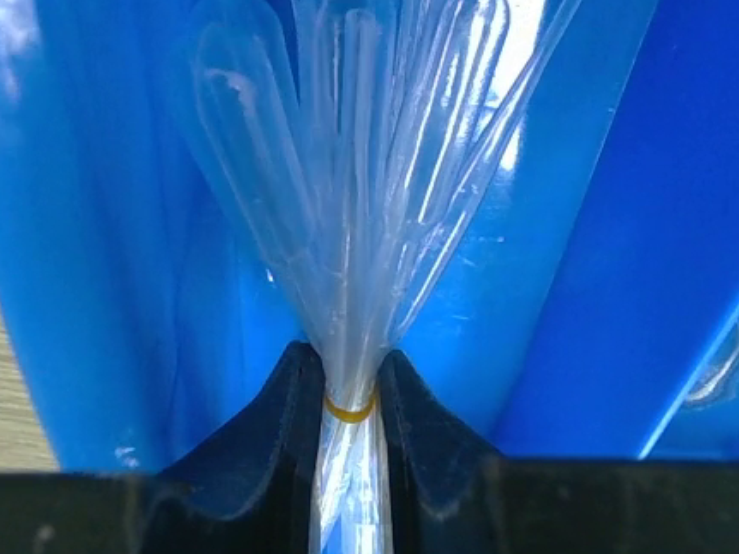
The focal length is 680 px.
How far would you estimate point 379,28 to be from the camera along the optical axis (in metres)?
0.111

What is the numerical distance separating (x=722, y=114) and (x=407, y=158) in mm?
51

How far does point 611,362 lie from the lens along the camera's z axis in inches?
5.53

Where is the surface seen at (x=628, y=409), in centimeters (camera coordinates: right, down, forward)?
(5.1, 2.6, 13.2)

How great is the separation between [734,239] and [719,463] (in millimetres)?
78

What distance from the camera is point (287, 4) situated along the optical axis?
121mm

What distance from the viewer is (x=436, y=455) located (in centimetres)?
8.6

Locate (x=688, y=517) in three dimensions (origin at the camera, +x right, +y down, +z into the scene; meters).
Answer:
(0.016, 0.012, 0.033)

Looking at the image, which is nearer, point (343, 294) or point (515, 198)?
point (343, 294)

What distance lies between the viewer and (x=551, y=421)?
172mm

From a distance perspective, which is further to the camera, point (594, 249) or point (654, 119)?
point (594, 249)

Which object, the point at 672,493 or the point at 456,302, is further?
the point at 456,302

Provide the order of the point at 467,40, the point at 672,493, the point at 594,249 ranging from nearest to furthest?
1. the point at 672,493
2. the point at 467,40
3. the point at 594,249

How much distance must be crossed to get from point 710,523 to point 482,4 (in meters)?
0.103

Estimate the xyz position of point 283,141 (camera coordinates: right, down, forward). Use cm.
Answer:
(-1.4, -2.2, 11.2)

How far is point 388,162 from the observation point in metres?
0.115

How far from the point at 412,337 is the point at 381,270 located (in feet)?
0.225

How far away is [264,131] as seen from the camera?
0.110 meters

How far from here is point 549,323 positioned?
0.177 metres

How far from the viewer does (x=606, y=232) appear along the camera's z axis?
146 mm

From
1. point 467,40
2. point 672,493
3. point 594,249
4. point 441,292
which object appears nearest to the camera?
point 672,493

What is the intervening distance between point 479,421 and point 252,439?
5.35 inches
